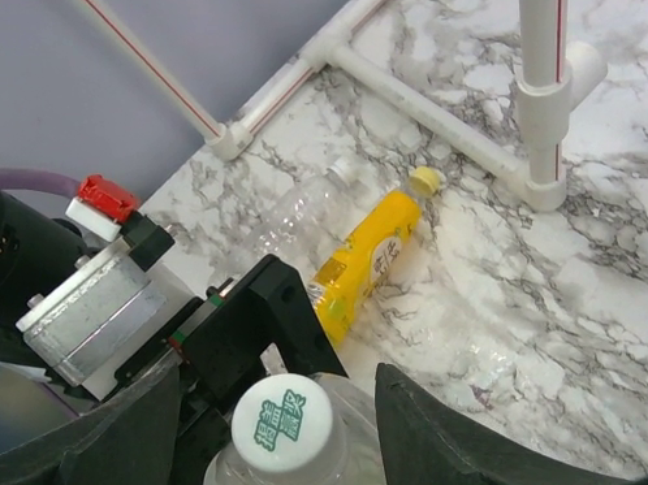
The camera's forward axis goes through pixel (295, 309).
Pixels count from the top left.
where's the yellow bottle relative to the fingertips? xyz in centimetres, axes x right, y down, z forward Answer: 7.6, -6.5, 33.2
